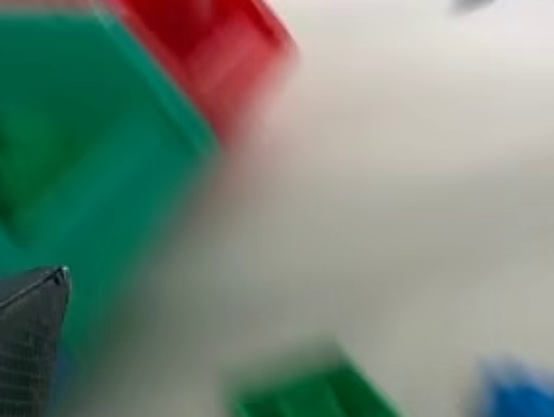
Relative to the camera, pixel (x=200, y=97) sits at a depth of 281 mm.
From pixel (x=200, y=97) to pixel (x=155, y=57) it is 22 mm.
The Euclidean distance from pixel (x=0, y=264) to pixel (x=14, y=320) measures 105 mm.
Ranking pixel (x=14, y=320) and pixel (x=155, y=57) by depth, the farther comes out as pixel (x=155, y=57).
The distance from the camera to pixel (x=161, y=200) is 245 mm.
